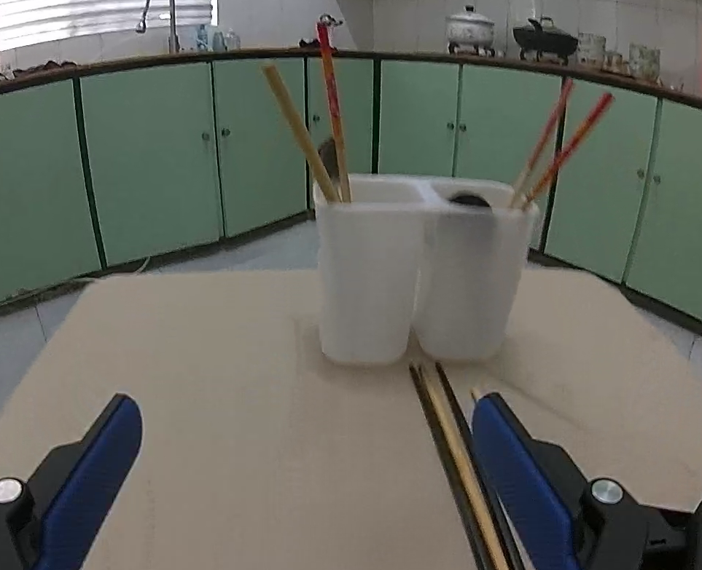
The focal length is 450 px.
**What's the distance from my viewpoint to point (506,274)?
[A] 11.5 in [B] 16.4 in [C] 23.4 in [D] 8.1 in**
[A]

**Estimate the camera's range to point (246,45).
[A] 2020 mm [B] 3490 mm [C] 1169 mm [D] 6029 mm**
[A]

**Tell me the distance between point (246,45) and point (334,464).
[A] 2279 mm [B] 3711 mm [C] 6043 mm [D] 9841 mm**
[A]

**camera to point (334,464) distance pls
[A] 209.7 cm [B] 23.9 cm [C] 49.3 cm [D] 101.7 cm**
[B]

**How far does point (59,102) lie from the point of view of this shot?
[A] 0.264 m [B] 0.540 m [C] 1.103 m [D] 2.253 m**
[C]

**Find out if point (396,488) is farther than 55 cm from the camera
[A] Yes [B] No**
[B]

